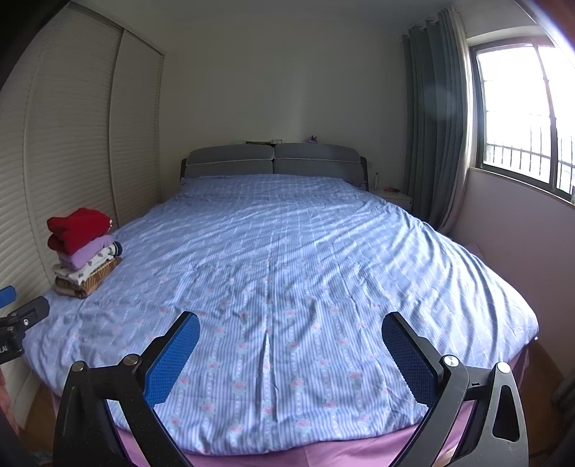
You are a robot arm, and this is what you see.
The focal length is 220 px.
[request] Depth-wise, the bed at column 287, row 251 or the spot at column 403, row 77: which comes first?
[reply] the bed at column 287, row 251
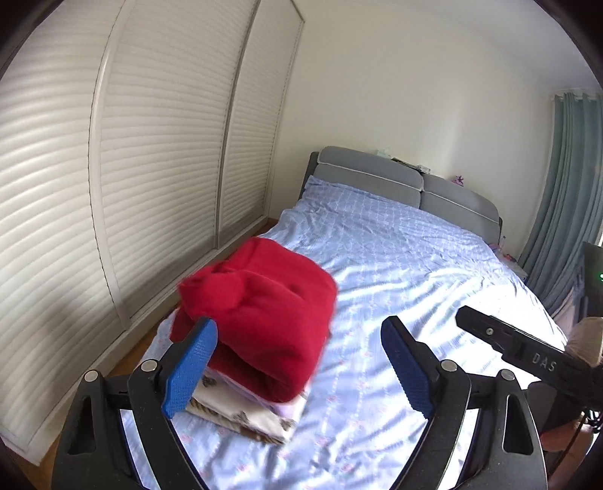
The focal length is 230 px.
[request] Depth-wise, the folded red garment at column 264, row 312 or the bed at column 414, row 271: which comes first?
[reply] the folded red garment
